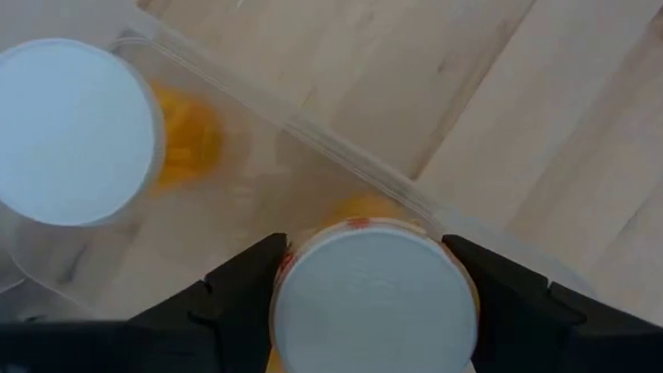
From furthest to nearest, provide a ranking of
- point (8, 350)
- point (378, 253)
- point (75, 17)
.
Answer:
1. point (75, 17)
2. point (378, 253)
3. point (8, 350)

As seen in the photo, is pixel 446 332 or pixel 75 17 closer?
pixel 446 332

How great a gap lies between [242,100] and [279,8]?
0.04 meters

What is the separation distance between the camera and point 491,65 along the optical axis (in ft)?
0.51

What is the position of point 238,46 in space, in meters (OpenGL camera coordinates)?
(-0.038, 0.058, -0.153)

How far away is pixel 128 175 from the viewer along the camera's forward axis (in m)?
0.09

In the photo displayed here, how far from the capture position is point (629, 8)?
0.501 ft

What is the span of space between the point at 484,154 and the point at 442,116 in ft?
0.08

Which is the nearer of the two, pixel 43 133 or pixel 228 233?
pixel 43 133

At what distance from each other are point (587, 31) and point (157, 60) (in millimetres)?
182

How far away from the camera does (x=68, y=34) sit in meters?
0.15

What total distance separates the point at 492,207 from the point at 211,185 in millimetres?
125

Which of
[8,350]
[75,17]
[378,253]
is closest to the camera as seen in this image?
[8,350]

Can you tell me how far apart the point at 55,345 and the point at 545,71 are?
0.595ft

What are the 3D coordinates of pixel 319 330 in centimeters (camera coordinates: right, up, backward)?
(-0.3, -3.1, -7.8)

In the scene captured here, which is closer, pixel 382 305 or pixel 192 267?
pixel 382 305

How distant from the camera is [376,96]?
15.7 centimetres

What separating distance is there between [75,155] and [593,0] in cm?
19.6

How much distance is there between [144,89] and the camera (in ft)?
0.29

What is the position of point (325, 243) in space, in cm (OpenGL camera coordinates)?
(-0.1, -1.2, -7.6)

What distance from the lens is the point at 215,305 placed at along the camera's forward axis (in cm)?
6.4

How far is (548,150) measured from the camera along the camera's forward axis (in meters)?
0.16

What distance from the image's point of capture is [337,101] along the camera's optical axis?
0.16m
